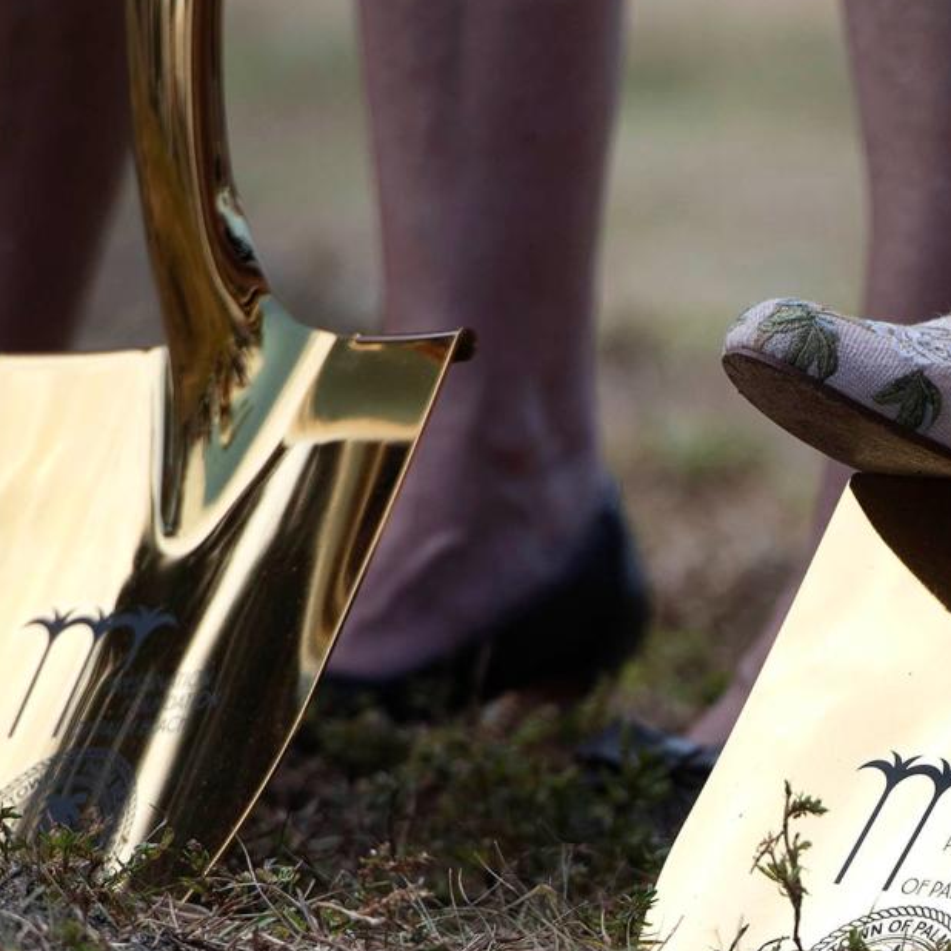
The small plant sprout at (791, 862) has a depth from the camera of 101.9 centimeters.
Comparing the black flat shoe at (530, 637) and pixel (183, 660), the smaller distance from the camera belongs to pixel (183, 660).
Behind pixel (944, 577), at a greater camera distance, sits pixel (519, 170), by 25.6 centimeters.
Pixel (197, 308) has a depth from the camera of 123.2 centimeters.
